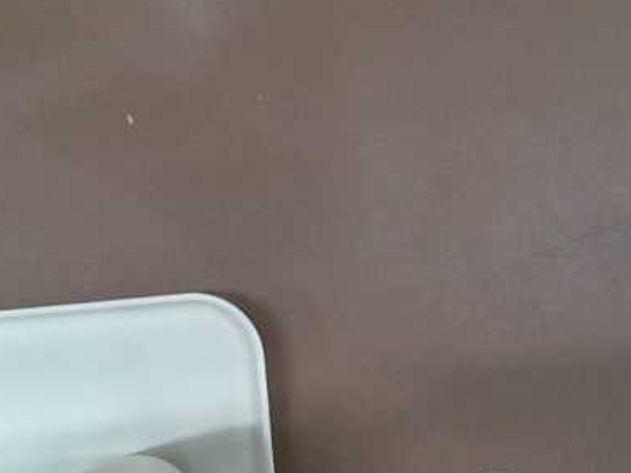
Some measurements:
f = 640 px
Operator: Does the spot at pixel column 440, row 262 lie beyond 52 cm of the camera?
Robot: No
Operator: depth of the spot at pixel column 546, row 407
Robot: 30.6 cm
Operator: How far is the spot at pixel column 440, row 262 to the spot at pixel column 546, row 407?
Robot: 8.8 cm
